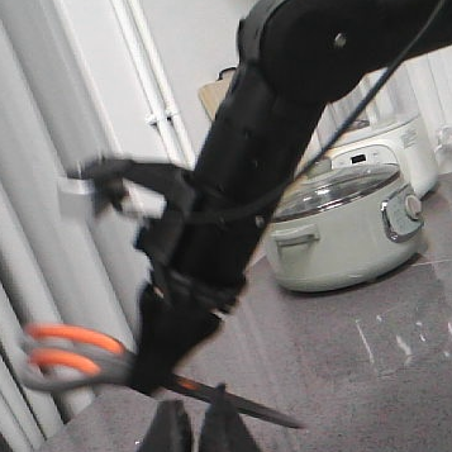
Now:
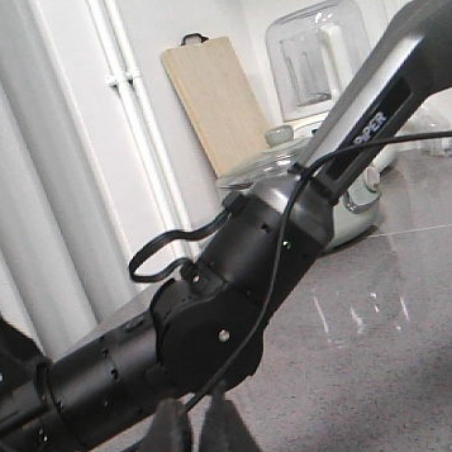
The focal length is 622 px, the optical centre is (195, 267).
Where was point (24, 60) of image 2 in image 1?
[68, 105]
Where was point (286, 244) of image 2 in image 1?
moved
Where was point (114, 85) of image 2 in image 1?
[154, 123]
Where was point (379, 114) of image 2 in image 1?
moved
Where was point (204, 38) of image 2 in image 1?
hidden
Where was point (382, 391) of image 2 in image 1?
[431, 430]
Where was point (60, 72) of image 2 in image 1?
[102, 115]
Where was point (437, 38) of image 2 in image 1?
moved
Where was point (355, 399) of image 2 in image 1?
[403, 438]
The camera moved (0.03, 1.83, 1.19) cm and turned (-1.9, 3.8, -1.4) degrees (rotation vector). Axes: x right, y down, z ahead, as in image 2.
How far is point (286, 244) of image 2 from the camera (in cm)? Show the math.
In image 1: it moved, so can't triangulate
Depth: about 33.9 cm
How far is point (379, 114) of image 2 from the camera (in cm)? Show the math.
In image 1: it moved, so can't triangulate
Depth: about 33.5 cm
